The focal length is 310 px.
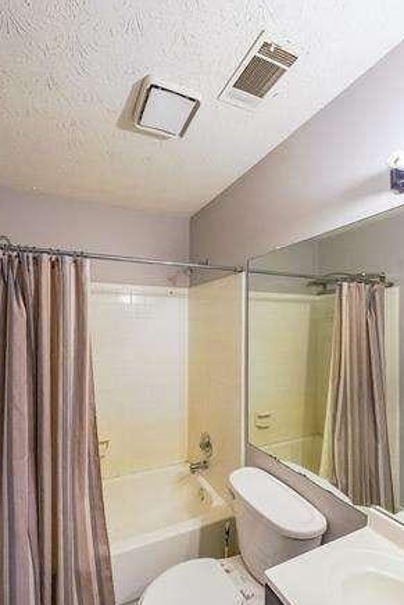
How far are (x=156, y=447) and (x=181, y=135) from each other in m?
1.98

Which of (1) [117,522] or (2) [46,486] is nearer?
(2) [46,486]

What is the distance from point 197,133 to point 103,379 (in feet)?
5.19

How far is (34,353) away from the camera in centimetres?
131

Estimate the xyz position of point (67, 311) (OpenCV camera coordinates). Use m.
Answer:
(-0.59, 0.05, 1.37)

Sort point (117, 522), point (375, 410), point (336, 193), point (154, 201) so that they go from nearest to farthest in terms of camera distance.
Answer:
point (375, 410), point (336, 193), point (117, 522), point (154, 201)

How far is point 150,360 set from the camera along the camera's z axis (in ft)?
7.47

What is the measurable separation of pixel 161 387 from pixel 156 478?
0.65m

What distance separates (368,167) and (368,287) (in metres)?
0.42

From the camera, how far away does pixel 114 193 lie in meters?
2.11

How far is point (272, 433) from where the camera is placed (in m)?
1.51

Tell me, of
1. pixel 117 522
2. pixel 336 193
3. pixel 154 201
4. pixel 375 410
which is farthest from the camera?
pixel 154 201

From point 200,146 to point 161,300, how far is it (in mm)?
1102

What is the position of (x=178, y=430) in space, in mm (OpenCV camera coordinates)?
(-183, 1005, 2301)

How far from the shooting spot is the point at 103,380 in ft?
6.95

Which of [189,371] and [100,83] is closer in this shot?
[100,83]

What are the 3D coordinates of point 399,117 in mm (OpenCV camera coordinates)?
(619, -569, 1062)

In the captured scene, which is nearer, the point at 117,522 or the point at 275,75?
the point at 275,75

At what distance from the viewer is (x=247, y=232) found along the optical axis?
1813mm

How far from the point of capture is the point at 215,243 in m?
2.14

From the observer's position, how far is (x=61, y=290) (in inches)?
54.4

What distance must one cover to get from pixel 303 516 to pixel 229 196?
68.0 inches

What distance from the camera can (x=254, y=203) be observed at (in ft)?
5.80
